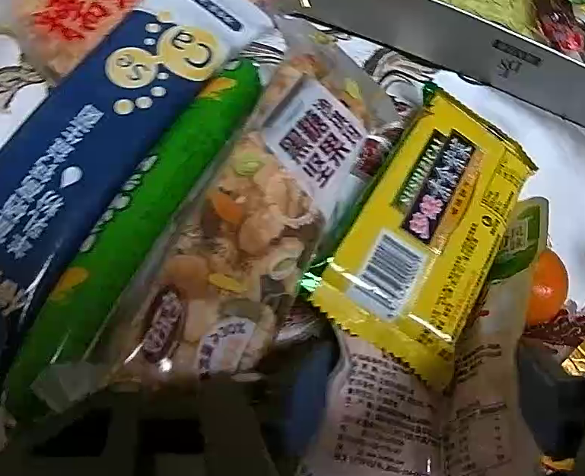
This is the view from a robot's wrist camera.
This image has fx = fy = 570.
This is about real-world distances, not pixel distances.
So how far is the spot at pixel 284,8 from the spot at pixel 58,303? About 14.7 cm.
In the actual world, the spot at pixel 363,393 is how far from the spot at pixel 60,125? About 11.8 cm.
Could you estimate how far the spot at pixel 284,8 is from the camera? About 21.9 cm.
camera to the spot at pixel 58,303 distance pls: About 14.1 cm.
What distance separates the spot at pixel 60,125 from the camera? About 15.9 cm.
